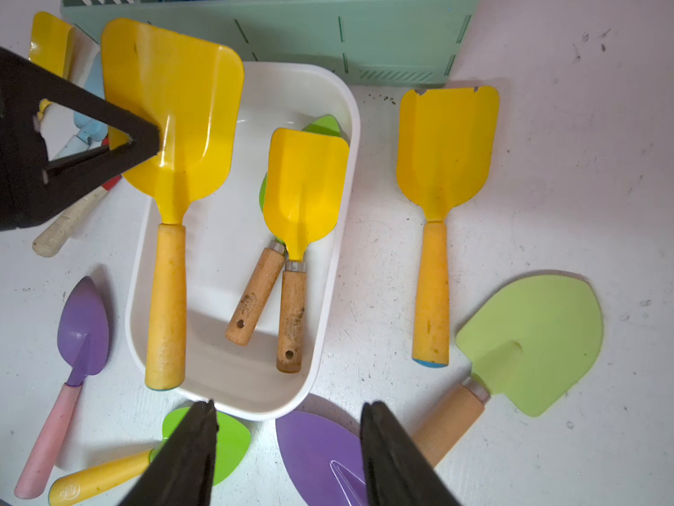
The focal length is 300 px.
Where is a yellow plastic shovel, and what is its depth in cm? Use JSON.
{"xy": [448, 119], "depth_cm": 24.9}
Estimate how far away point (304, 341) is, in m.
0.271
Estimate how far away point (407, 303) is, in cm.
25.8
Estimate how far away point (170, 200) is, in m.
0.196
